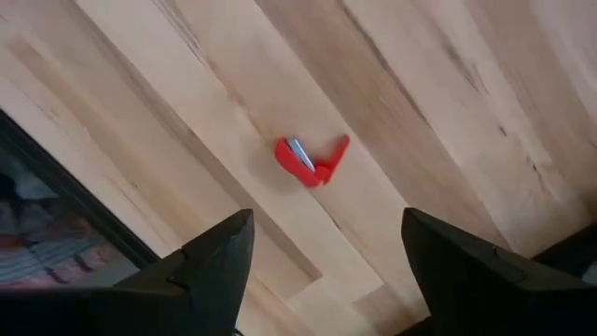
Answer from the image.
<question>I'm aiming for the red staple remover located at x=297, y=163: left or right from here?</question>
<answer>left</answer>
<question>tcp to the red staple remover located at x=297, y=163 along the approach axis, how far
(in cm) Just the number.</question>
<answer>9.3</answer>
